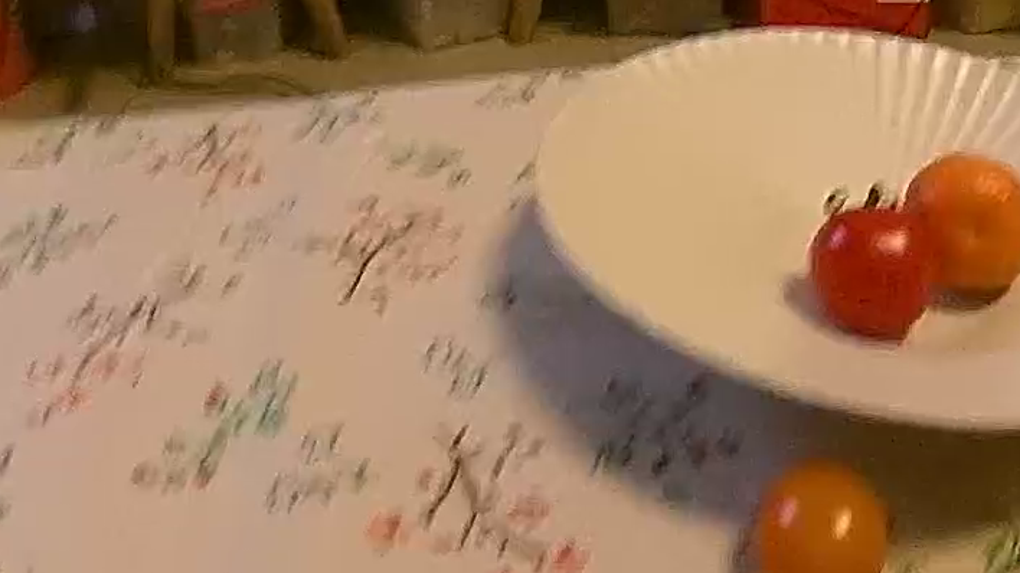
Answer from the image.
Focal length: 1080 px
Input: Check whether the width of the tomato at pixel x=868, y=256 is under 7 cm. Return a boolean.
Output: True
Input: Check which of the cloth at pixel x=124, y=405 and the white plate at pixel x=692, y=164 is farther from the camera.
Output: The white plate
